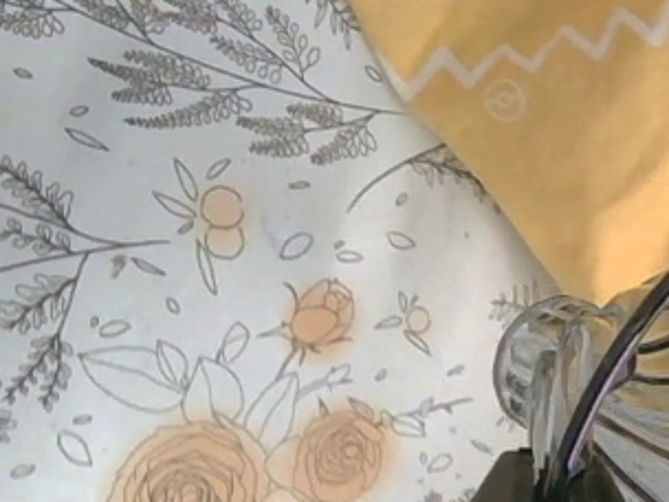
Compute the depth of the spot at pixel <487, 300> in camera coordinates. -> 28.2 cm
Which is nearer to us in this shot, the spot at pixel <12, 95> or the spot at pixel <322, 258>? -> the spot at pixel <12, 95>
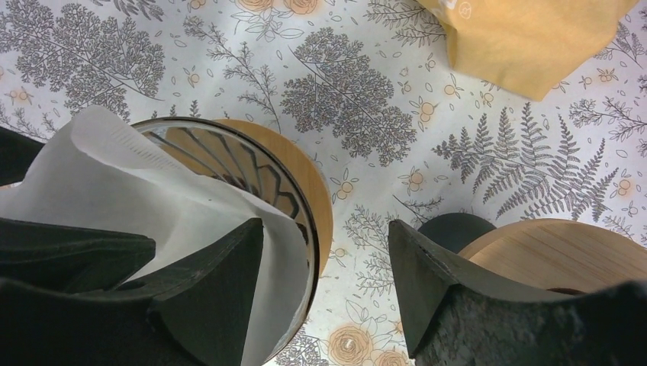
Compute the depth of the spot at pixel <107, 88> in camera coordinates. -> 28.9 cm
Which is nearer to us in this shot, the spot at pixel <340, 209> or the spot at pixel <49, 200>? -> the spot at pixel <49, 200>
